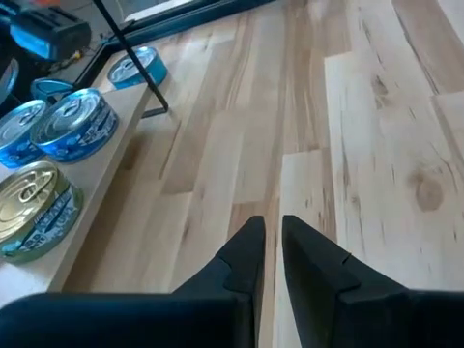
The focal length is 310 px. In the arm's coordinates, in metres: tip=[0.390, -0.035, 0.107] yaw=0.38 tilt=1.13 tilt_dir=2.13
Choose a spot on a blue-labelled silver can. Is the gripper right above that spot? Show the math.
Blue-labelled silver can: at (70, 133)
Going straight down, the gripper lands at: (330, 330)
Offset right in the picture ~ -0.210 m
Offset up in the picture ~ 0.178 m
Picture right, in the arm's axes = (cos(yaw), sin(yaw)) = (cos(0.38), sin(0.38)) = (0.929, 0.371)
Picture up, in the arm's axes = (-sin(yaw), cos(yaw)) = (-0.371, 0.929)
Move = offset right * picture right + offset up * picture up = -0.210 * (0.929, 0.371) + 0.178 * (-0.371, 0.929) = (-0.261, 0.087) m
New position = tip + move = (0.390, -0.035) + (-0.261, 0.087) = (0.129, 0.052) m
Distance to move = sqrt((-0.261)**2 + 0.087**2) = 0.275 m
Lined up (within 0.02 m)? 0.275 >= 0.02, so no
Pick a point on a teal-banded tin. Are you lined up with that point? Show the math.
Teal-banded tin: at (25, 216)
Going straight down, the gripper lands at: (330, 330)
Offset right in the picture ~ -0.210 m
Offset up in the picture ~ 0.081 m
Picture right, in the arm's axes = (cos(yaw), sin(yaw)) = (cos(0.38), sin(0.38)) = (0.929, 0.371)
Picture up, in the arm's axes = (-sin(yaw), cos(yaw)) = (-0.371, 0.929)
Move = offset right * picture right + offset up * picture up = -0.210 * (0.929, 0.371) + 0.081 * (-0.371, 0.929) = (-0.225, -0.003) m
New position = tip + move = (0.390, -0.035) + (-0.225, -0.003) = (0.165, -0.038) m
Distance to move = sqrt((-0.225)**2 + (-0.003)**2) = 0.225 m
Lined up (within 0.02 m)? 0.225 >= 0.02, so no
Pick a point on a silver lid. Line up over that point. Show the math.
Silver lid: at (10, 129)
Going straight down, the gripper lands at: (330, 330)
Offset right in the picture ~ -0.316 m
Offset up in the picture ~ 0.224 m
Picture right, in the arm's axes = (cos(yaw), sin(yaw)) = (cos(0.38), sin(0.38)) = (0.929, 0.371)
Picture up, in the arm's axes = (-sin(yaw), cos(yaw)) = (-0.371, 0.929)
Move = offset right * picture right + offset up * picture up = -0.316 * (0.929, 0.371) + 0.224 * (-0.371, 0.929) = (-0.377, 0.091) m
New position = tip + move = (0.390, -0.035) + (-0.377, 0.091) = (0.013, 0.056) m
Distance to move = sqrt((-0.377)**2 + 0.091**2) = 0.388 m
Lined up before the move (within 0.02 m)? 0.388 >= 0.02, so no
